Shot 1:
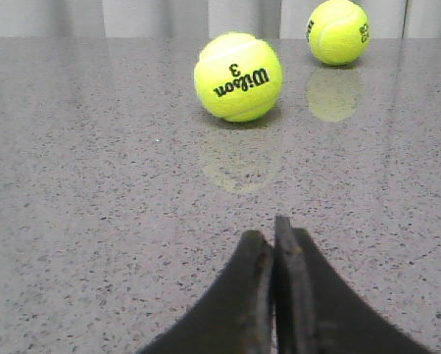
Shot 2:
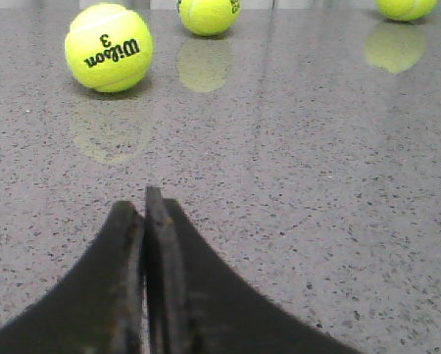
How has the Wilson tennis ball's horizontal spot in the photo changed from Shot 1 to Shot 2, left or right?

left

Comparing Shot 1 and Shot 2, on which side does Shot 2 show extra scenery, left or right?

right

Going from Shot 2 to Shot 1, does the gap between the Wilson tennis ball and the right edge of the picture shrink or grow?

shrink

